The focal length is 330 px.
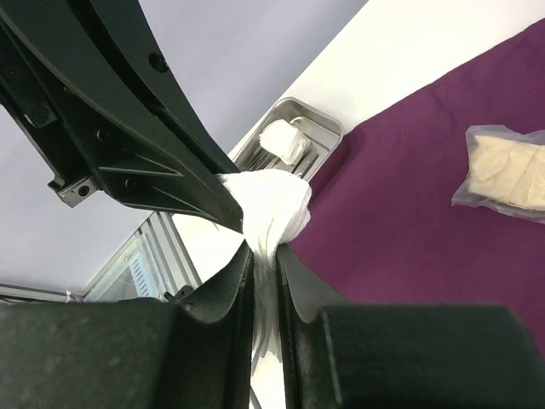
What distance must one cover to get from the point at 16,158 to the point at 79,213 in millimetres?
149

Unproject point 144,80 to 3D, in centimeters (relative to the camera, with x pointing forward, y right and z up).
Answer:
(13.7, -5.2, 5.1)

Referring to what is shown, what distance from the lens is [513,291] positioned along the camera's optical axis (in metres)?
0.321

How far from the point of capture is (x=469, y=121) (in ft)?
1.316

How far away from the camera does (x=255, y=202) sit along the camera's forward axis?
0.130 metres

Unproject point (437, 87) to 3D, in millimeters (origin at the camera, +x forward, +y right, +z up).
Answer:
(441, 228, 156)

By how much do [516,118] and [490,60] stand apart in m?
0.093

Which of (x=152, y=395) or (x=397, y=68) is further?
(x=397, y=68)

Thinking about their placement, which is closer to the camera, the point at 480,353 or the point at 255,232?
the point at 480,353

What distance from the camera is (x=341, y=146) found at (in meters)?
0.455

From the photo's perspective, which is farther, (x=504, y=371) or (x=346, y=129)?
(x=346, y=129)

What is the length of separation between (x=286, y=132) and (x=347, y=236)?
193 millimetres

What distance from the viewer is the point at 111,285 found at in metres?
0.697

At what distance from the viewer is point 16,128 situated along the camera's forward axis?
0.483 m

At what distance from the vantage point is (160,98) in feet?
0.455

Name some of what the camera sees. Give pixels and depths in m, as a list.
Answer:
- cloth (272,200): 0.126 m

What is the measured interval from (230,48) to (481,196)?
0.446m

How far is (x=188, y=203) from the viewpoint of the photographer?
0.526ft
